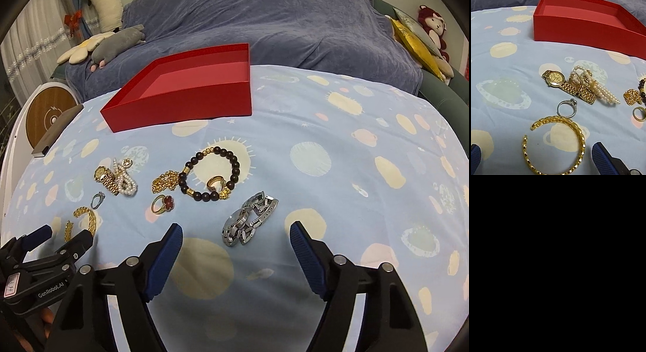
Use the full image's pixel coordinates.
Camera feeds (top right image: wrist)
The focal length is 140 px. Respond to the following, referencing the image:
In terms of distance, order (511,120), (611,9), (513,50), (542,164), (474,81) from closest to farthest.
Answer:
1. (542,164)
2. (511,120)
3. (474,81)
4. (513,50)
5. (611,9)

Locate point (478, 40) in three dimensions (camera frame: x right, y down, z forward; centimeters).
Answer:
(-14.8, -9.6, 22.3)

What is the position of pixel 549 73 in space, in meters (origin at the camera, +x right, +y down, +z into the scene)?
(-0.011, -0.017, 0.170)

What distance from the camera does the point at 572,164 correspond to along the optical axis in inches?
4.29

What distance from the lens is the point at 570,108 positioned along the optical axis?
0.147 meters

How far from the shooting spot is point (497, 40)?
0.223 meters

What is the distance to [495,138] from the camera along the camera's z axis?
0.374 ft

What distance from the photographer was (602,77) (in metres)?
0.187

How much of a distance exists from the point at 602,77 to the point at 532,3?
29.00 inches

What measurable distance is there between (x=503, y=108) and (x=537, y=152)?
0.060 meters

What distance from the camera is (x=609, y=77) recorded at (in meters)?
0.190

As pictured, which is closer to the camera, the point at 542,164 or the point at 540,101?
the point at 542,164

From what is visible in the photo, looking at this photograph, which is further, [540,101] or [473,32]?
[473,32]

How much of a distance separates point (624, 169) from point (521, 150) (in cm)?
8.7

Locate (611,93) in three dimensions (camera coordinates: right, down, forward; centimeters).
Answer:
(6.9, 0.5, 17.1)

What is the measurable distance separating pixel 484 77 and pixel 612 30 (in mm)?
210

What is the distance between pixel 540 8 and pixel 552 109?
0.232 m

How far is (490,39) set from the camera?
227 millimetres

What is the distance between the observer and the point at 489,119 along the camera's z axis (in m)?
0.126

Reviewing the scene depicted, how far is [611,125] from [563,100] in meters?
0.061

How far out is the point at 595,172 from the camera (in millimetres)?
105

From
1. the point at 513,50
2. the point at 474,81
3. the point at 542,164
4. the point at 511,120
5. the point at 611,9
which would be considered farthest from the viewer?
the point at 611,9

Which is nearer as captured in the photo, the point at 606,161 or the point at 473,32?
the point at 606,161
